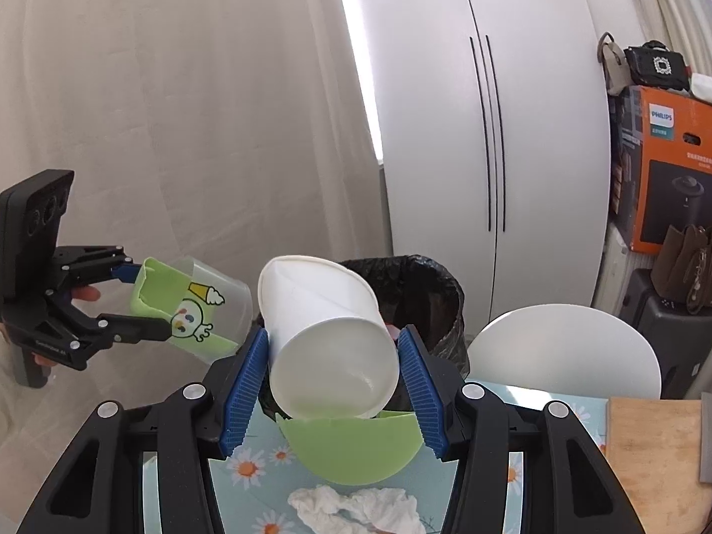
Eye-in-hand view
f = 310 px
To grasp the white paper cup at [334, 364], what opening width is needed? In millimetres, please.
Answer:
45 mm.
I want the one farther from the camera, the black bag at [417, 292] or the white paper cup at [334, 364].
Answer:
The black bag.
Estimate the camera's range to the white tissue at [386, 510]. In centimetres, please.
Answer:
24.8 cm.
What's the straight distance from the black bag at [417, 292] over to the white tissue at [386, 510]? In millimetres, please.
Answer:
284 mm.
